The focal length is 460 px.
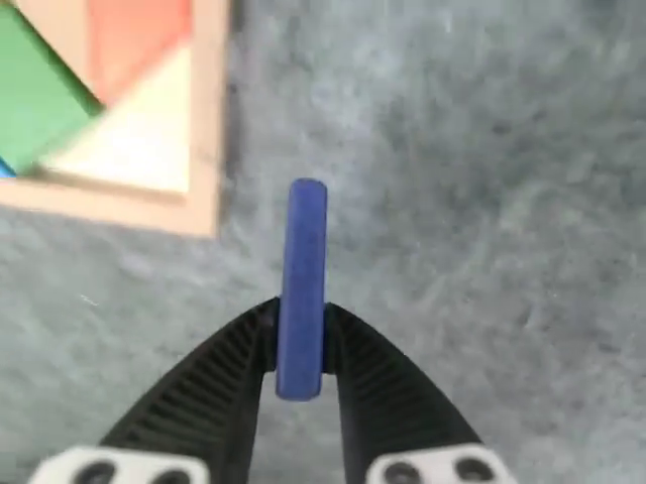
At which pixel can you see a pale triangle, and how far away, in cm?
(141,141), 14.6 cm

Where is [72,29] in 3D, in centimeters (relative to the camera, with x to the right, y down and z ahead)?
(-7.0, -5.9, 13.1)

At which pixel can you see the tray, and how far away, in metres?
[207,121], 0.137 metres

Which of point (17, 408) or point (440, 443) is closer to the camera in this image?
point (440, 443)

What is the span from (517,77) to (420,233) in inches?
2.23

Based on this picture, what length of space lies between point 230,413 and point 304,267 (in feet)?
0.140

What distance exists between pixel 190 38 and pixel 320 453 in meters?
0.175

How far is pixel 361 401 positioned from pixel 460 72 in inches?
3.89

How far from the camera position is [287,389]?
0.361 ft

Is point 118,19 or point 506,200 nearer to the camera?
point 118,19

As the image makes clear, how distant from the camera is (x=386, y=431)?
3.29 inches

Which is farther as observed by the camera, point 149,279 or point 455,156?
point 149,279

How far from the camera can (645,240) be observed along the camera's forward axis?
156mm

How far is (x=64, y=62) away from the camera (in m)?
0.135

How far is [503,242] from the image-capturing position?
0.159 metres

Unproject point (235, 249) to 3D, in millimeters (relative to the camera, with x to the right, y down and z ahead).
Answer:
(-29, 5, 165)

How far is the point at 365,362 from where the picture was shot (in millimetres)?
103

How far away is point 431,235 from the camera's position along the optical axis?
0.523 feet

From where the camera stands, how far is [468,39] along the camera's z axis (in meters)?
0.132
